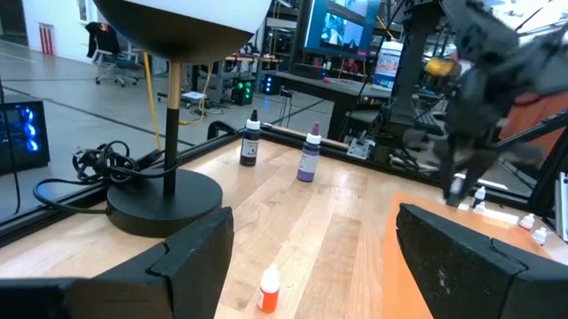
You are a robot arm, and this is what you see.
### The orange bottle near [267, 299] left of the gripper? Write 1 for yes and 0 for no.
1

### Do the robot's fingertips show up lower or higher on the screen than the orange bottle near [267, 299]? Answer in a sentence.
The robot's fingertips are higher in the frame.

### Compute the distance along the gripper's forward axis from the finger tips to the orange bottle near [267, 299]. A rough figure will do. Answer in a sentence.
The approach-axis offset between the TCP and the orange bottle near [267, 299] is 5 in.

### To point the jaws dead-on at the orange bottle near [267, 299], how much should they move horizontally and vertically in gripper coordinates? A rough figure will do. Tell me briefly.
Shift 1 in left and 6 in down.

